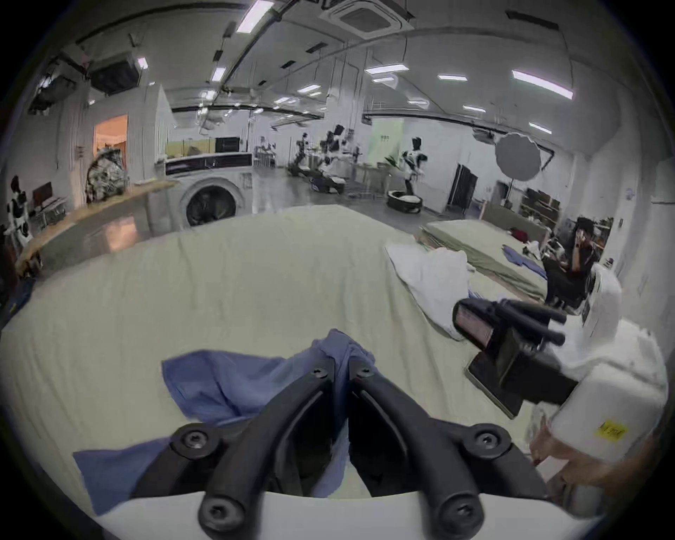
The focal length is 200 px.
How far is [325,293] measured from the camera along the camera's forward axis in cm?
45.2

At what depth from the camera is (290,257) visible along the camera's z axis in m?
0.56

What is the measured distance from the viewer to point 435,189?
420.7 centimetres

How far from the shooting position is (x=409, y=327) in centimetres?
39.5

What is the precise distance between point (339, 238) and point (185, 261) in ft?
1.69

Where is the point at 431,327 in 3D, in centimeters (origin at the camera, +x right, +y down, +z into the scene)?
(20.8, 12.5, 40.0)

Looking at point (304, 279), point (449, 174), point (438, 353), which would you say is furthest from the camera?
point (449, 174)

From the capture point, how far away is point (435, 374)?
0.998 feet

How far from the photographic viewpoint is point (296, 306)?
0.40m

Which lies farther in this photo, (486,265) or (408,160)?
(408,160)

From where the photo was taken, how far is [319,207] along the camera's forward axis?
1.03 m

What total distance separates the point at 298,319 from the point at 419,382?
253mm

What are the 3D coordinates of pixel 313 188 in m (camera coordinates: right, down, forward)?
(-0.557, -1.907, 4.385)

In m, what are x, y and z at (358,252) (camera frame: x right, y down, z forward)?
(0.065, -0.057, 0.636)

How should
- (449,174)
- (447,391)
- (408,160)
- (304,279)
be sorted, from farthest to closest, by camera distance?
(449,174) → (408,160) → (304,279) → (447,391)

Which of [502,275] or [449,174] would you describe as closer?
[502,275]

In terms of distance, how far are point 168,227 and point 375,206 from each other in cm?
355.9

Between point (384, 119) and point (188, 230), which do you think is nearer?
point (188, 230)

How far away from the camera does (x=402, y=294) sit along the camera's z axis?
1.591ft

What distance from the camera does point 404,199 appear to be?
142.58 inches

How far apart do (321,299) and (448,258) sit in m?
0.50

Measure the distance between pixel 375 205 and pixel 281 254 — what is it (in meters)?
3.74

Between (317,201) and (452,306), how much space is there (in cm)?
363.8
